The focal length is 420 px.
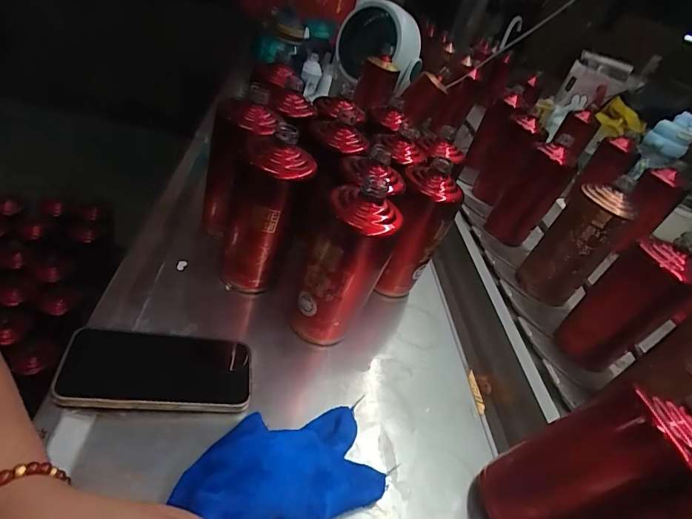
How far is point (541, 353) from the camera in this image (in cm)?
53.9

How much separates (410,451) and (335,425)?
7.9 centimetres

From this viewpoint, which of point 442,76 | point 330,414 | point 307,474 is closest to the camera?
point 307,474

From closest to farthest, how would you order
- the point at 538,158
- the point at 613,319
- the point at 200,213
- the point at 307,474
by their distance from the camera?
the point at 307,474 → the point at 613,319 → the point at 200,213 → the point at 538,158

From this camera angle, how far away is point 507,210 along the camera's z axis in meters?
0.750

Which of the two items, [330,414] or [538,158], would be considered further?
[538,158]

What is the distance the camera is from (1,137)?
1.666 metres

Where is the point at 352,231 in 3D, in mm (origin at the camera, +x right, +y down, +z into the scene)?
(6, -26, 390)

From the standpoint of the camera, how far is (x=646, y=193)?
723mm

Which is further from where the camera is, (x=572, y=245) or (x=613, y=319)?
(x=572, y=245)

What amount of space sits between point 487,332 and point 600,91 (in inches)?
40.63

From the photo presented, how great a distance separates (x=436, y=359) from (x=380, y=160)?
25.0 cm

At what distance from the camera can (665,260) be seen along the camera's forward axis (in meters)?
0.457

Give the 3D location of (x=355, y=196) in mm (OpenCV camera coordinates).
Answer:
(9, -62, 407)

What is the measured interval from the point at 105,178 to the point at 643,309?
180.3 centimetres

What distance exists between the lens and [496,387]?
54.1 cm

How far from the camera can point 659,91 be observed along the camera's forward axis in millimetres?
1097

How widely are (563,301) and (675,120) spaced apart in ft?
1.881

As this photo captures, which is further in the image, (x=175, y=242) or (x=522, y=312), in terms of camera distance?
(x=522, y=312)

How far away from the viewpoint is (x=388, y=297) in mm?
586

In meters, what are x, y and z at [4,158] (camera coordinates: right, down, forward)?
(-1.362, -0.404, 1.673)

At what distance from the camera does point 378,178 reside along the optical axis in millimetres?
463

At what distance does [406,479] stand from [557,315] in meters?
0.357
